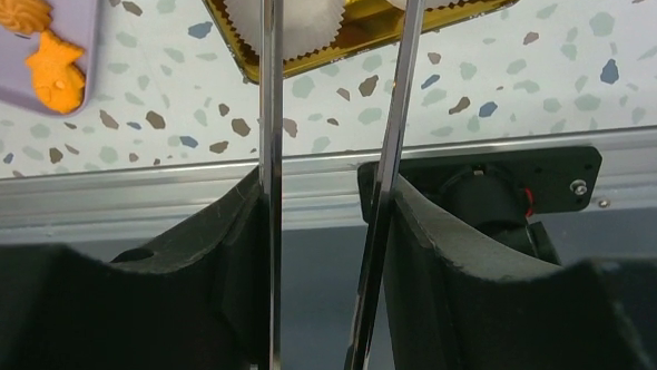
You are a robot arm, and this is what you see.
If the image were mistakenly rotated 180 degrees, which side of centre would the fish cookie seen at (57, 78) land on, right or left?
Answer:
Right
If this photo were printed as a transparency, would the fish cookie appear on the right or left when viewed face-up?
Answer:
Left
